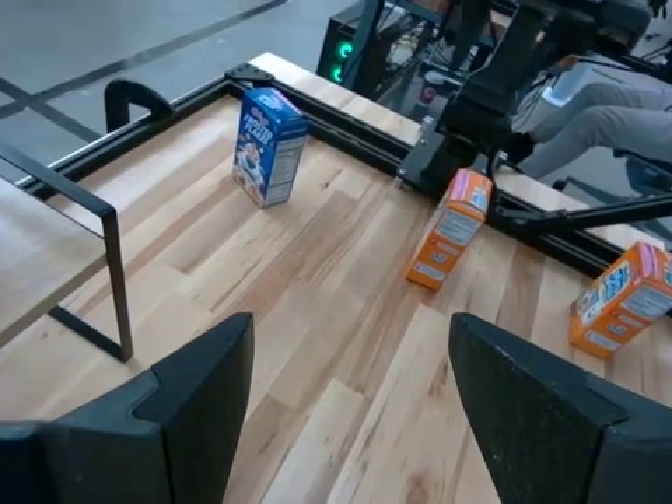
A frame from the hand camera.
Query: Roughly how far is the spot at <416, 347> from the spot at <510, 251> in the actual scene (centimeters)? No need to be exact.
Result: 24 centimeters
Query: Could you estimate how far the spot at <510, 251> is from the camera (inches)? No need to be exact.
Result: 25 inches
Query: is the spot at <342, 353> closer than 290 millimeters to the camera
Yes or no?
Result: no
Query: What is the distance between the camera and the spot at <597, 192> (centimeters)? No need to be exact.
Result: 254 centimeters
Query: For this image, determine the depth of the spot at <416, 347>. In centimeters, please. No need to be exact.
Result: 48 centimeters
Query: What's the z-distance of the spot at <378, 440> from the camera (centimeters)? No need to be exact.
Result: 40 centimeters
